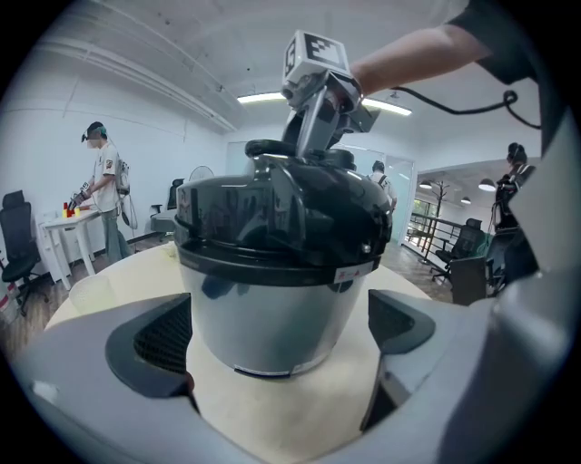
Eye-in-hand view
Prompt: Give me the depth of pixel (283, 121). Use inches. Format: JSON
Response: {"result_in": 124.8}

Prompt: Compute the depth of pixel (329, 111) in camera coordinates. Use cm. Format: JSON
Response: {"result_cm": 12.0}

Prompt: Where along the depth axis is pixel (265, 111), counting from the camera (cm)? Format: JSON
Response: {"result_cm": 312.7}

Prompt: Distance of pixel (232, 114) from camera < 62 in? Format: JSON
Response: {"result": false}

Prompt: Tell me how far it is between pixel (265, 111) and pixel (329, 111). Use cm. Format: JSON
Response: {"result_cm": 445.2}

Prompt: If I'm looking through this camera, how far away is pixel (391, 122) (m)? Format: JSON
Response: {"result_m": 2.605}

